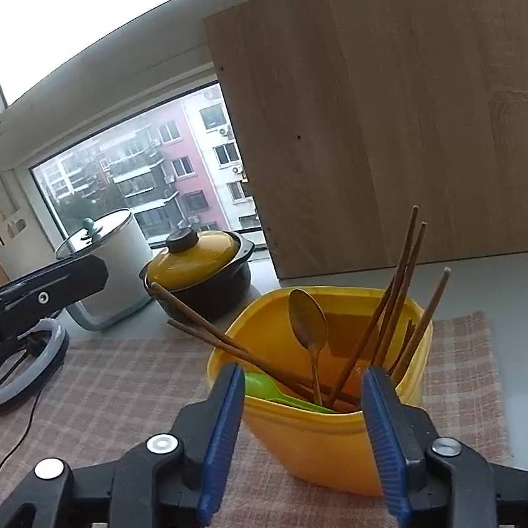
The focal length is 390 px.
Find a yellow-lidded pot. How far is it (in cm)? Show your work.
Location: (192, 255)
Opposite edges: (150, 282), (225, 233)
Size in pixels = √((225 - 150)² + (282 - 233)²) = 90 px
Real size ≈ 13.6 cm
Distance = focal length · real size / size in pixels = 390 · 13.6 / 90 = 58.9 cm
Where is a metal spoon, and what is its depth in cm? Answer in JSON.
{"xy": [307, 317], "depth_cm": 30.2}
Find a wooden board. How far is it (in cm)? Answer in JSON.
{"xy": [459, 86], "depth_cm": 40.6}
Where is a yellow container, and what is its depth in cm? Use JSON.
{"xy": [324, 450], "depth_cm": 22.7}
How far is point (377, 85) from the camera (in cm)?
43.3
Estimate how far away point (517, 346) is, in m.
0.360
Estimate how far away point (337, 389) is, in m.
0.284
